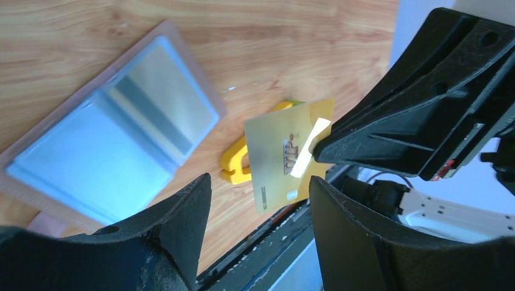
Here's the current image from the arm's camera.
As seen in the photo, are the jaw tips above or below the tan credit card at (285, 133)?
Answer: Below.
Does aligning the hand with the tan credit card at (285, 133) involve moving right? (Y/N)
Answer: Y
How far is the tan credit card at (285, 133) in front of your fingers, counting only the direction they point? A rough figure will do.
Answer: Approx. 2cm.
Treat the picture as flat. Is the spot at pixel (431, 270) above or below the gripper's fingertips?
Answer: Below.
